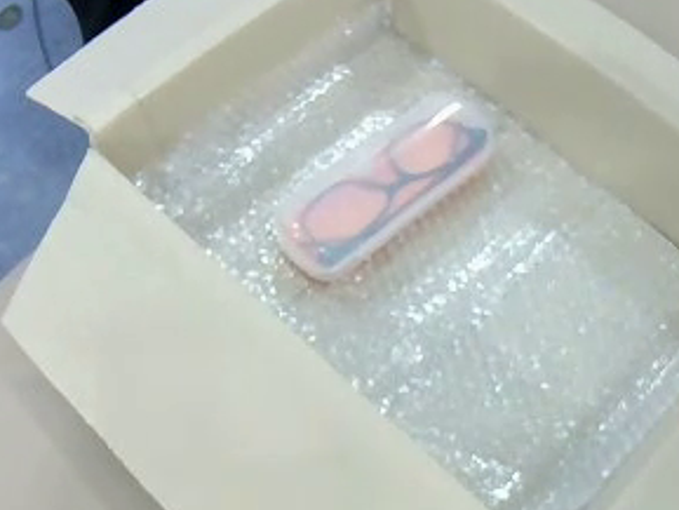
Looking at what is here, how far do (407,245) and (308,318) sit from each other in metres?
0.081

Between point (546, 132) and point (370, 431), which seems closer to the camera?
point (370, 431)

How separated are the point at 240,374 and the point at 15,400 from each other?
0.594 ft

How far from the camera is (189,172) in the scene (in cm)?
57.5

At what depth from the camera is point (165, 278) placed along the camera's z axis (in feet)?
1.516

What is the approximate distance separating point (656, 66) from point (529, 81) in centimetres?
9.1

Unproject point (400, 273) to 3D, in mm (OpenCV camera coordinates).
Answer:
(39, 12, 544)

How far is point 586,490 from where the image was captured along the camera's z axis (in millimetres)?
460

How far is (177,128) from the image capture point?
56.4cm

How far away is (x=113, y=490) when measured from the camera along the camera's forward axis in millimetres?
488

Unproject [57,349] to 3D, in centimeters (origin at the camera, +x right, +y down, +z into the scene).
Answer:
(-17.1, 5.3, 49.4)

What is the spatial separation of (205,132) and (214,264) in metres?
0.161

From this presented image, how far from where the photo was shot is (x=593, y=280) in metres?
0.537

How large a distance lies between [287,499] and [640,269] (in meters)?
0.281

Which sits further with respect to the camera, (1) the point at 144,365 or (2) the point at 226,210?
(2) the point at 226,210

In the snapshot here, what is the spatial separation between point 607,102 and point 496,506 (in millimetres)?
263

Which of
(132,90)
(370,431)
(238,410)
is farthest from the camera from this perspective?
(132,90)

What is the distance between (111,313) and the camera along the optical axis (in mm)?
477

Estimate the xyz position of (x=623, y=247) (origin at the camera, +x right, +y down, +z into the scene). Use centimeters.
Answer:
(18.9, -0.8, 54.9)

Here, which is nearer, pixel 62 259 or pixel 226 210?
pixel 62 259

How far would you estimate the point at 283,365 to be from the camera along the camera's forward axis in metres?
0.425

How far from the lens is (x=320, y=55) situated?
2.015 ft

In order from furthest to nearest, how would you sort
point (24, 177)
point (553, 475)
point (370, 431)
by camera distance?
point (24, 177) → point (553, 475) → point (370, 431)
